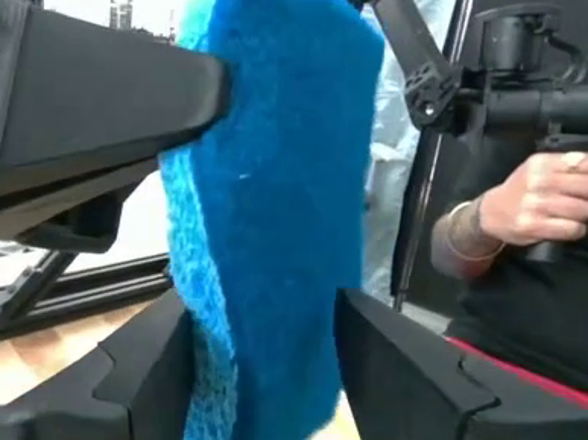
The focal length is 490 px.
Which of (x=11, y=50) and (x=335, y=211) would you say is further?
(x=335, y=211)

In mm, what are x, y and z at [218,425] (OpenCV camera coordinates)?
(-15, 40, 94)

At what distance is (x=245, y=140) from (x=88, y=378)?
4.7 centimetres

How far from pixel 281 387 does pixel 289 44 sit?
0.221ft

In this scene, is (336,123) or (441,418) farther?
(336,123)

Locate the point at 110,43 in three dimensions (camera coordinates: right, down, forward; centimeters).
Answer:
(-3.2, -3.1, 8.2)

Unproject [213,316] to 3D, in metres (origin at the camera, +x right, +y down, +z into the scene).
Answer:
(-0.015, 0.018, 0.089)

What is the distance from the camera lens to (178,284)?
93 mm

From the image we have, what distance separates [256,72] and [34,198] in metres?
0.05

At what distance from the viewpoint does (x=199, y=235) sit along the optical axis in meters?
0.09

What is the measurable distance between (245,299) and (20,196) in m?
0.05

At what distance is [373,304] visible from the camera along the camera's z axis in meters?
0.10

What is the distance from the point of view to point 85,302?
57.9cm

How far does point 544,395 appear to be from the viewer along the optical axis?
6.7 centimetres

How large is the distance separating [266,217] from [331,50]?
0.118 ft

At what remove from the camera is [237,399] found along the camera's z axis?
0.302ft

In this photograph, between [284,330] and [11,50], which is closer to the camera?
[11,50]

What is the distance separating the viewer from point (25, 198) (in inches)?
3.77

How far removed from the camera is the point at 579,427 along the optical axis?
0.155 ft

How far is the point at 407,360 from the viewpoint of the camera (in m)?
0.08
